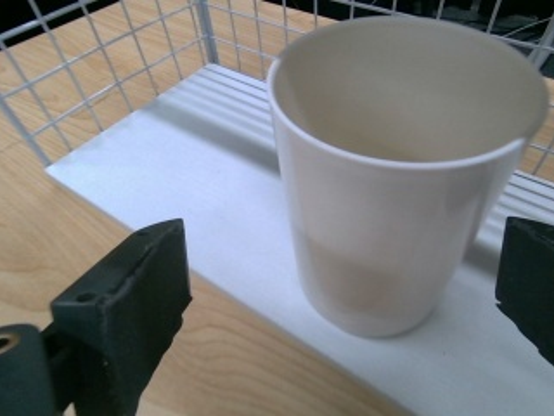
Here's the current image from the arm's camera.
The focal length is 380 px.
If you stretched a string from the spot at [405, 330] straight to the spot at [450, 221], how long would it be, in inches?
approximately 3.1in
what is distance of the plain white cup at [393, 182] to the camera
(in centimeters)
approximately 7.9cm
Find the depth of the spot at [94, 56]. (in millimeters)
approximately 375mm
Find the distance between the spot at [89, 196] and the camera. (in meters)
approximately 0.229m
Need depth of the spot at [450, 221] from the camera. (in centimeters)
approximately 9.1cm
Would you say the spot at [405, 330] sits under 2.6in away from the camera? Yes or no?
no
